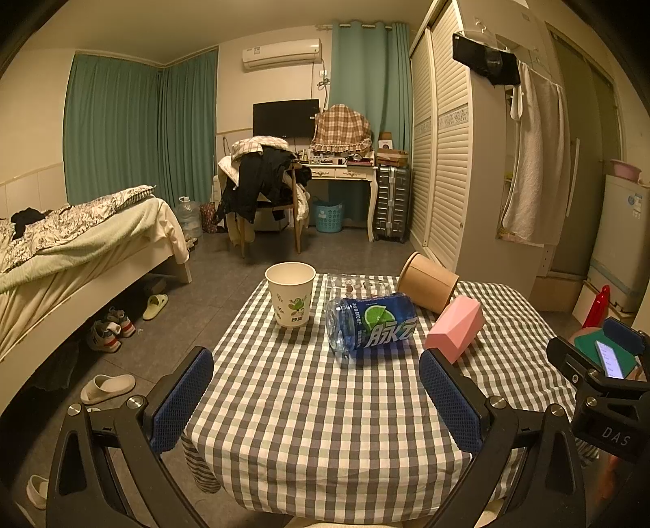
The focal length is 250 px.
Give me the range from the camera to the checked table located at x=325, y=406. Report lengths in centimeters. Somewhere near 23.8 cm.
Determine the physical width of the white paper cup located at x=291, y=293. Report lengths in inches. About 2.4 in.
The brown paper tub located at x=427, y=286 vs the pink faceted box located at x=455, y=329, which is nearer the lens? The pink faceted box is nearer the lens.
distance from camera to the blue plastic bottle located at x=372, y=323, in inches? About 11.3 in.
